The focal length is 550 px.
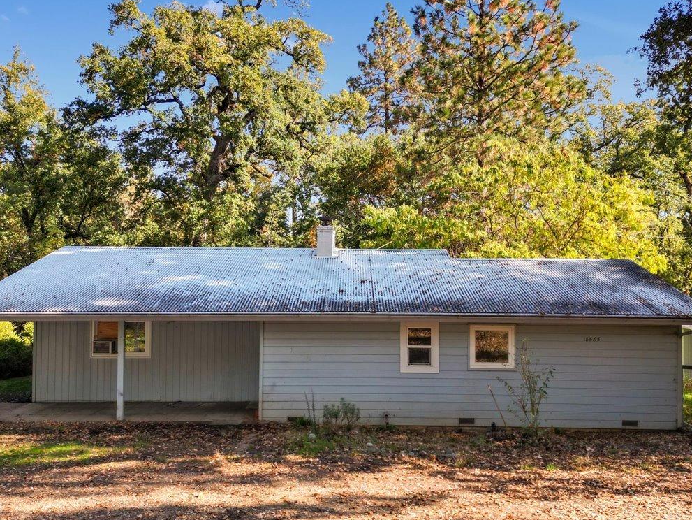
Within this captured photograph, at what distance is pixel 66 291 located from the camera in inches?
421

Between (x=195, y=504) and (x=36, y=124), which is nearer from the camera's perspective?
(x=195, y=504)

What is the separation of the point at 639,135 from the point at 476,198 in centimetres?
1149

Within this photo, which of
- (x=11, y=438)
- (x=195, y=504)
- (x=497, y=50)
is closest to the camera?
(x=195, y=504)

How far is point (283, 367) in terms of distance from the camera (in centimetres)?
1012

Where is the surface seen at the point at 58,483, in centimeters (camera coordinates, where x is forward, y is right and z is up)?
(694, -365, -283)

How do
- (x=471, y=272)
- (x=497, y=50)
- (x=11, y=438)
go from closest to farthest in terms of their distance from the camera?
(x=11, y=438)
(x=471, y=272)
(x=497, y=50)

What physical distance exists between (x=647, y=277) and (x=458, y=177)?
8.25m

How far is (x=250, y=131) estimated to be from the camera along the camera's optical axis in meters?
21.6

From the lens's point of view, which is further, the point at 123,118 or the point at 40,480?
the point at 123,118

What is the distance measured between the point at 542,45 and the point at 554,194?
20.9ft

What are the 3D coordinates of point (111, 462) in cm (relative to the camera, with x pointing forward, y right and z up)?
(785, -336, -290)

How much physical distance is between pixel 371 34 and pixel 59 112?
16.3 m

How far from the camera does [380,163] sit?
22361mm

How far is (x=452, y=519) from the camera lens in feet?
18.3

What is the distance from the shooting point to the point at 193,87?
69.8 feet

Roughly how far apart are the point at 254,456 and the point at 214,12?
18965 mm

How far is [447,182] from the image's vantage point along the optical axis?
61.7 ft

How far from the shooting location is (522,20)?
1997 centimetres

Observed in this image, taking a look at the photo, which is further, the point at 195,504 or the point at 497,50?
the point at 497,50

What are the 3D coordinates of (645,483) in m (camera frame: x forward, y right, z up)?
(6.79, 3.76, -2.80)

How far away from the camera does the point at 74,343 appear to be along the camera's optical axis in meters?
12.0

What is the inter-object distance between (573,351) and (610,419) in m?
1.40
